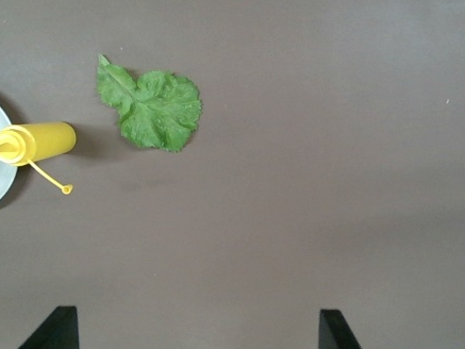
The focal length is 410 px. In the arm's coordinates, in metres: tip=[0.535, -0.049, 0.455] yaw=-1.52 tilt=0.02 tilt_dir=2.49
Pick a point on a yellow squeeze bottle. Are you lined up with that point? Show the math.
Yellow squeeze bottle: pixel (19, 145)
Spot straight below the gripper: (222, 169)
Gap right in the image ≈ -0.225 m
Gap up in the image ≈ 0.049 m
Image right, in the arm's axes = (cos(yaw), sin(yaw)) = (cos(-1.52), sin(-1.52)) = (0.051, -0.999)
Image up, in the arm's axes = (-sin(yaw), cos(yaw)) = (0.999, 0.051)
Move = gap right × image right + gap up × image up = -0.225 × (0.051, -0.999) + 0.049 × (0.999, 0.051) = (0.037, 0.227) m
New position = tip + move = (0.535, -0.049) + (0.037, 0.227) = (0.572, 0.178) m
Length of the move = √(0.037² + 0.227²) = 0.230 m
Lined up (within 0.02 m)? 0.230 ≥ 0.02, so no
